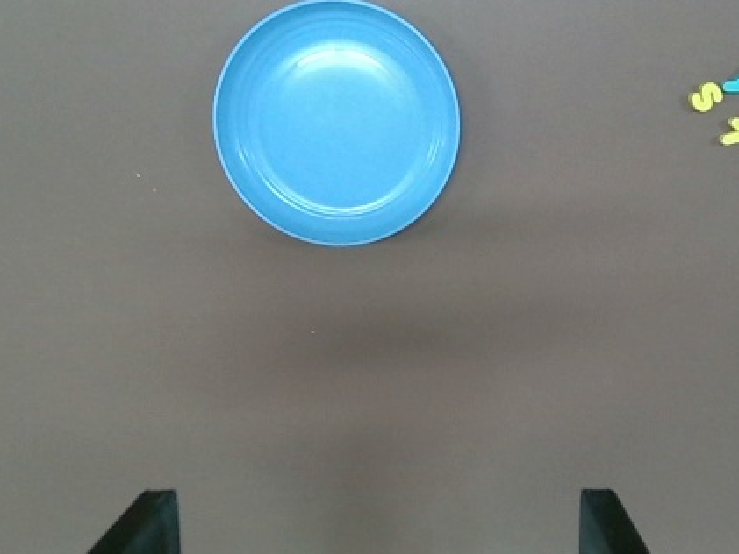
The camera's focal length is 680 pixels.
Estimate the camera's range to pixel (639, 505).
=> 66.0 centimeters
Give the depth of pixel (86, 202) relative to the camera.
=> 60.3 centimeters
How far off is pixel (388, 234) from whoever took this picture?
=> 56.7 centimeters
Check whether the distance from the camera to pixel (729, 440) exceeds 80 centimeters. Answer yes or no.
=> no
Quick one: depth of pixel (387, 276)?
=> 60.4 centimeters
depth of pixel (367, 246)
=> 59.7 centimeters
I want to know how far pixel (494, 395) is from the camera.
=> 63.3 centimeters
